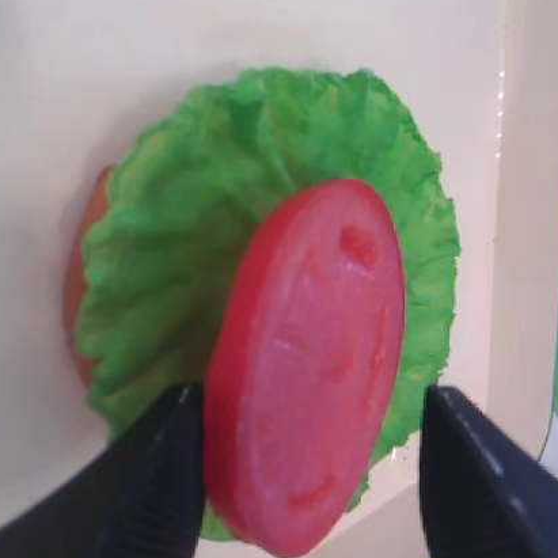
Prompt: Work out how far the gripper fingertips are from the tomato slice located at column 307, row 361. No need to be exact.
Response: The fingertips are 1 centimetre from the tomato slice located at column 307, row 361.

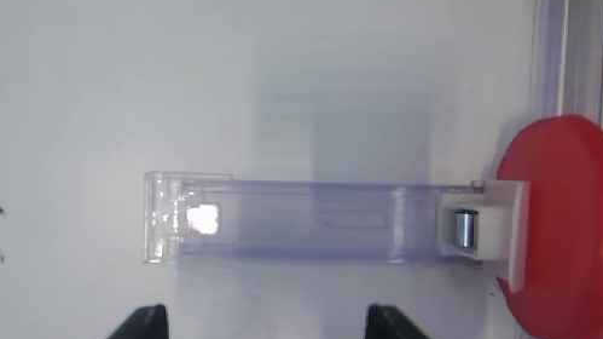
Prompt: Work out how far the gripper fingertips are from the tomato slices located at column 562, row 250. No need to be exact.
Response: The fingertips are 12 centimetres from the tomato slices located at column 562, row 250.

